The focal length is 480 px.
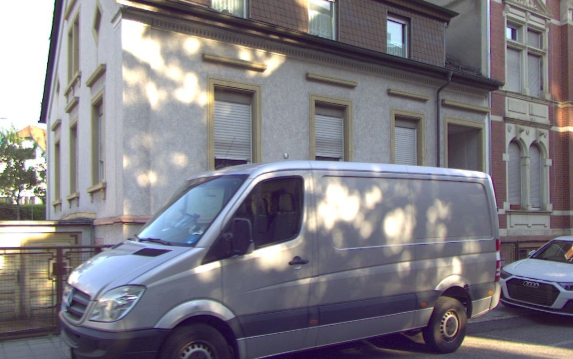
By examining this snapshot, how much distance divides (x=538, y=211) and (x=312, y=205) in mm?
15317

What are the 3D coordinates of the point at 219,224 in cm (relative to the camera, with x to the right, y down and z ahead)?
(-63, 41, 455)

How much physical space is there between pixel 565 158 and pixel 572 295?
11831mm

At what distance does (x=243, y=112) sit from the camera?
11.4 m

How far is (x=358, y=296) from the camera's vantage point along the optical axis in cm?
555

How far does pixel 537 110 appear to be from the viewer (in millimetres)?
18230

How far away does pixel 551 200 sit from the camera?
18.5 meters

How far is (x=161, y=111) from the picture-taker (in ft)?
33.2

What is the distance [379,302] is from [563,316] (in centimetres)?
531

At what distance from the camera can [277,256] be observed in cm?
482

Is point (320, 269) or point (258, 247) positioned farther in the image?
point (320, 269)

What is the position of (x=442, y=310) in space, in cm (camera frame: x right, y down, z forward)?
(203, 165, 642)

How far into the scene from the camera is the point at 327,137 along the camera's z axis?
1278 centimetres

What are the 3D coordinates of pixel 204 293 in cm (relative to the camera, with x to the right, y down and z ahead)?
(-76, 101, 439)

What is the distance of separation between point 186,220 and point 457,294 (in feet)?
13.8

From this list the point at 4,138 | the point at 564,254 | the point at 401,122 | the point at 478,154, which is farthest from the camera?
the point at 4,138

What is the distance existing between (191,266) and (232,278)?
46 centimetres

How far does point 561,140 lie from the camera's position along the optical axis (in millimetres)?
18778

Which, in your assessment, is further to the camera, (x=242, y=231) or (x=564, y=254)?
(x=564, y=254)

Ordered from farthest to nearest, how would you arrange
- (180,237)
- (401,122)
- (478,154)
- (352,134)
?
(478,154)
(401,122)
(352,134)
(180,237)

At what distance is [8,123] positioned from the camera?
2172cm

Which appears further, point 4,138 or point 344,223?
point 4,138

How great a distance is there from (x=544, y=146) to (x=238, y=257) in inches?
669
